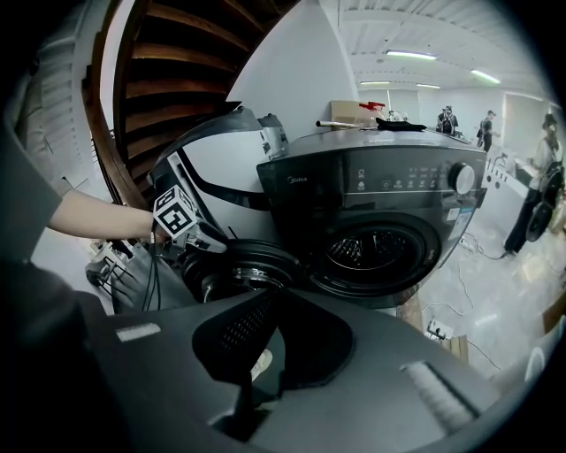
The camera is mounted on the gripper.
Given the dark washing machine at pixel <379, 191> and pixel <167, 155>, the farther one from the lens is pixel <167, 155>.
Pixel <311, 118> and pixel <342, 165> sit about 145.4 cm from each other.
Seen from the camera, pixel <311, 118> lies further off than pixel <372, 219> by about 94.1 cm.
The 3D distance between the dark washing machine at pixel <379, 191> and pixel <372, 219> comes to 8.0 cm.
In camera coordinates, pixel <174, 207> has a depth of 21.3 cm.
